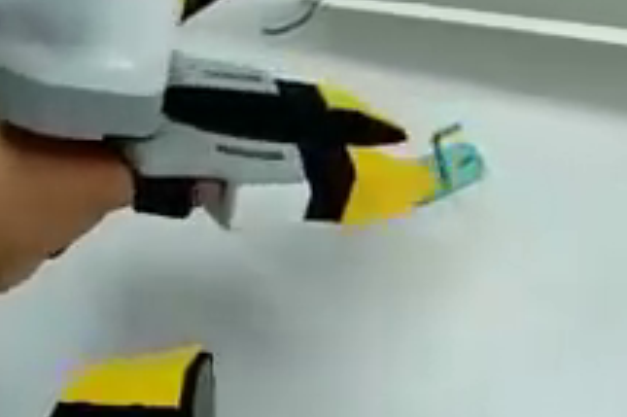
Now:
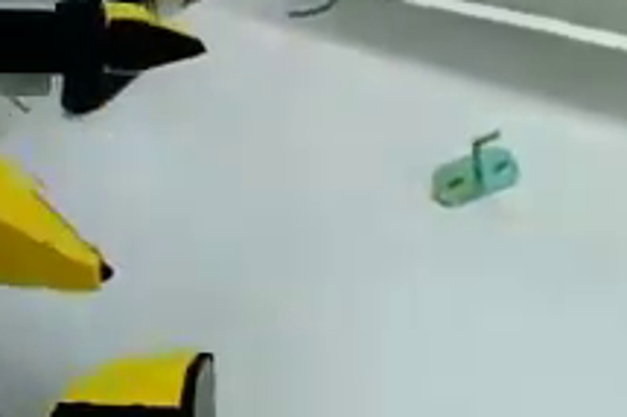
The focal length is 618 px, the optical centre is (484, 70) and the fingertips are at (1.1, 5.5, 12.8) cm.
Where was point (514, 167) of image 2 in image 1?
[479, 161]
